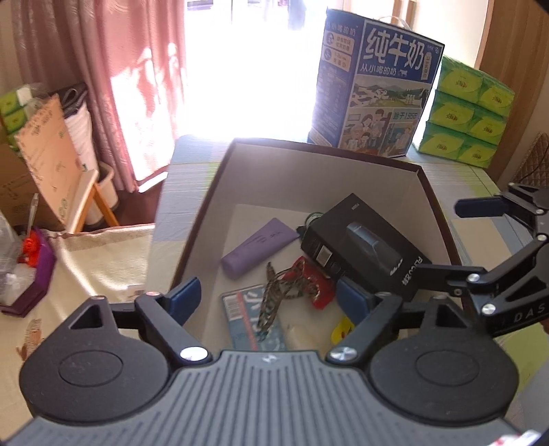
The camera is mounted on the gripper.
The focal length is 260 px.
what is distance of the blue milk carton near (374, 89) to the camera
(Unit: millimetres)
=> ~344 millimetres
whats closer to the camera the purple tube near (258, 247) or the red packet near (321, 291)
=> the red packet
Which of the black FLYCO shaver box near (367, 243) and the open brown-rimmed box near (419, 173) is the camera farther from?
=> the open brown-rimmed box
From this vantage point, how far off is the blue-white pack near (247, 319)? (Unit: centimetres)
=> ~23.3 centimetres
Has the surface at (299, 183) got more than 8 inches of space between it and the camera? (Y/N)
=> Y
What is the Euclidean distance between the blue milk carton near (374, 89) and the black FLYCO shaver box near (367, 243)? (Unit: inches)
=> ~10.3 inches
